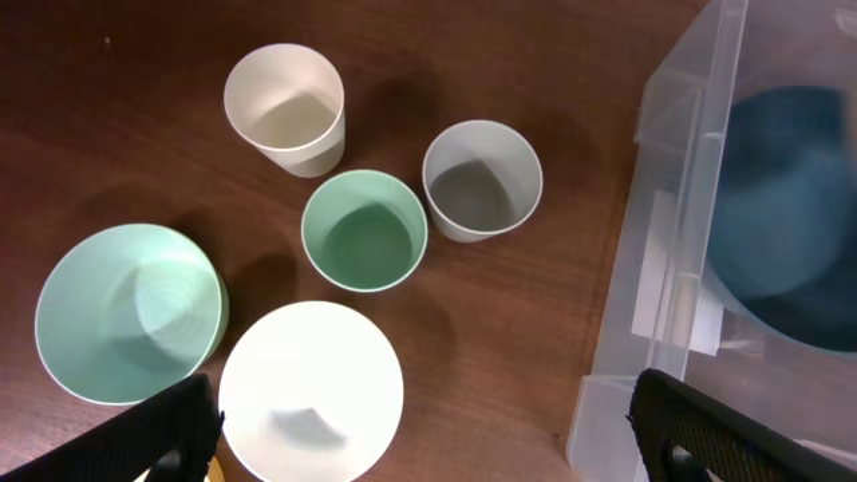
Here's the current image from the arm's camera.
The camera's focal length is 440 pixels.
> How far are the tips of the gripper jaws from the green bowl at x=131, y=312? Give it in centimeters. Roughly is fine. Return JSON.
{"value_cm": 33}
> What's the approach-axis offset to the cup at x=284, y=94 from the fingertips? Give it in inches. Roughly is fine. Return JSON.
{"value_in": 11}
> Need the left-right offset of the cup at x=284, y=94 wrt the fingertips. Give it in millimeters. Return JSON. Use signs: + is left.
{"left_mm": 110}
